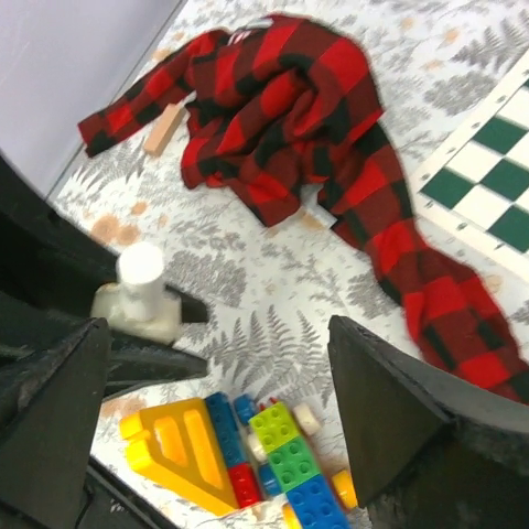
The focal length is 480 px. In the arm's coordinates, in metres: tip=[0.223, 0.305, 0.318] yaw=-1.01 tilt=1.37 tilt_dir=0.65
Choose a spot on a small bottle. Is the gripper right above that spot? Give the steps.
Small bottle: at (141, 311)
Going straight down, the gripper lands at: (366, 445)
Error right in the picture: about -0.036 m
Error up in the picture: about 0.017 m
Picture right, in the arm's axes = (cos(yaw), sin(yaw)) = (cos(-1.01), sin(-1.01)) = (0.532, -0.847)
Picture up, in the arm's axes = (-sin(yaw), cos(yaw)) = (0.847, 0.532)
Move = error right * picture right + error up * picture up = -0.036 * (0.532, -0.847) + 0.017 * (0.847, 0.532) = (-0.005, 0.040) m
New position = tip + move = (0.223, 0.305) + (-0.005, 0.040) = (0.218, 0.345) m
Length of the move = sqrt((-0.005)^2 + 0.040^2) = 0.040 m
Lined up (within 0.02 m)? 0.040 >= 0.02, so no
